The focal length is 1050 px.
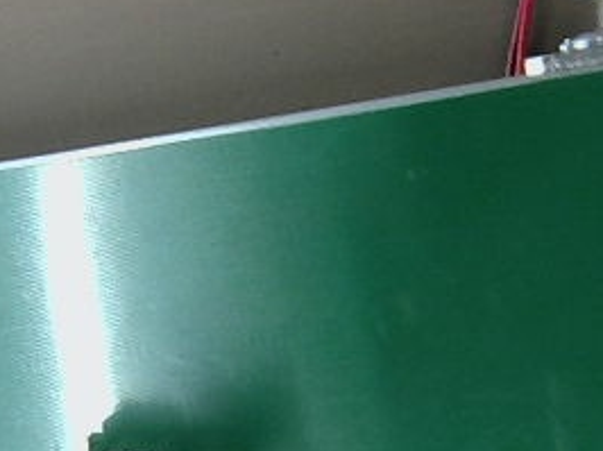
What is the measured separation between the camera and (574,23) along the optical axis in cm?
25.7

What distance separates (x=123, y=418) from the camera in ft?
0.722

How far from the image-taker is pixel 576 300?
0.199m

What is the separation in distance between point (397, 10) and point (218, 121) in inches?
2.06

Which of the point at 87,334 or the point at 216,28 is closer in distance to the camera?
the point at 87,334

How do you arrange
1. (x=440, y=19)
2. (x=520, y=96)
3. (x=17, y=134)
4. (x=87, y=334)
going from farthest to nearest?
1. (x=17, y=134)
2. (x=440, y=19)
3. (x=87, y=334)
4. (x=520, y=96)

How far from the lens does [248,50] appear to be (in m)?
0.271

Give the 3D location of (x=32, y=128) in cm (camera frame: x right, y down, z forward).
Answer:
(-7.3, -2.6, 28.5)

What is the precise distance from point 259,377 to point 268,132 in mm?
49

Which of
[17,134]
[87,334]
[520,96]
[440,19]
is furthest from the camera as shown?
[17,134]

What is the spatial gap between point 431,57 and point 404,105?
0.067 metres

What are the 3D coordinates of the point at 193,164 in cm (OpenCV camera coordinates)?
(-2.1, -1.2, 20.9)

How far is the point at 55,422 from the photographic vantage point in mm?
223

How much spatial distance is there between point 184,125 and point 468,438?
0.117 meters

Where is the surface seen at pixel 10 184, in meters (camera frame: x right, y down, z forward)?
(-0.061, -0.009, 0.217)

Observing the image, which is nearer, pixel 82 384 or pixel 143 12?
pixel 82 384

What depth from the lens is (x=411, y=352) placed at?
207mm

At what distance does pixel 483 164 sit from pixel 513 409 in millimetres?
48

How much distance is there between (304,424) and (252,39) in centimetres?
10.6

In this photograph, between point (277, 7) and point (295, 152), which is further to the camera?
point (277, 7)

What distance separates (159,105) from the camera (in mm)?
277

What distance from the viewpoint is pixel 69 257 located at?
0.217m

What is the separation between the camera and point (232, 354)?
213 mm
